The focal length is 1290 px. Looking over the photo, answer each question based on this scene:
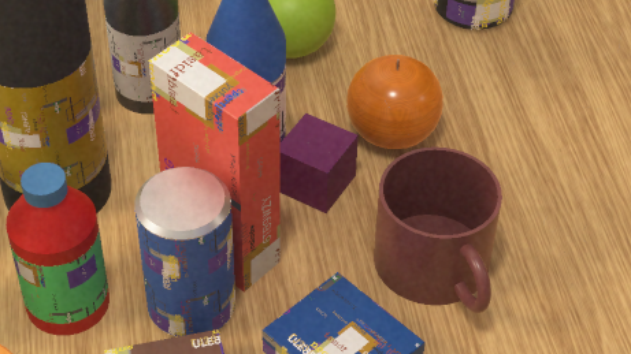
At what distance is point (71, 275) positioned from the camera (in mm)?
900

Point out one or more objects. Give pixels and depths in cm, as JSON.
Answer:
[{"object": "box", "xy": [342, 347], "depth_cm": 91.2}, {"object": "bottle", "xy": [138, 23], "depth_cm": 102.9}, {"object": "can", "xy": [186, 250], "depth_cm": 86.8}]

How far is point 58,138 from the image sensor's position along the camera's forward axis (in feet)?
3.099

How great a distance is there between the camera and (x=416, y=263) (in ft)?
3.088

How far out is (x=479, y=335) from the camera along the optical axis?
3.136ft

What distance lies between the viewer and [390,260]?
3.149ft

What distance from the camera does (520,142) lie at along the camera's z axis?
109.0 centimetres

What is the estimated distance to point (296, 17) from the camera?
110.1cm

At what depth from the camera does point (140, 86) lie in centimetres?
108.1
